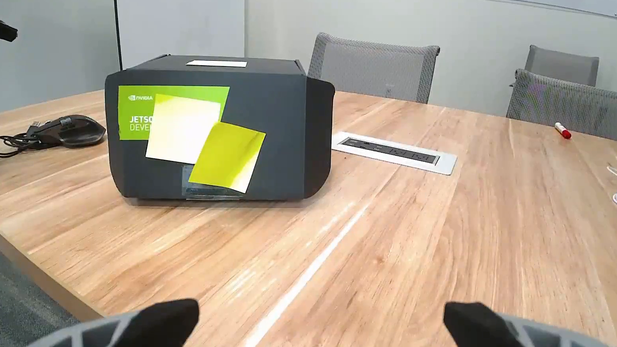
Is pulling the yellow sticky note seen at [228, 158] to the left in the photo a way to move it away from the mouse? no
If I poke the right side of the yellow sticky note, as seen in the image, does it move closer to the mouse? yes
